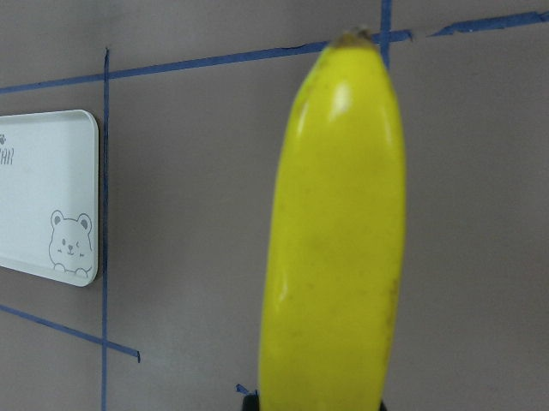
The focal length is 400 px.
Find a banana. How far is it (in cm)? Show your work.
Pixel: (340, 248)
Edges: (272, 215), (405, 231)
Span in the image = √((405 - 272)² + (231 - 215)²) = 134 px
Real span ≈ 3.8 cm
Depth = focal length × real span / span in the image = 400 × 3.8 / 134 = 11.3 cm
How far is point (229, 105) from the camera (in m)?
0.473
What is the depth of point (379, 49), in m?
0.386
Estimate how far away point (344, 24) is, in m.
0.402
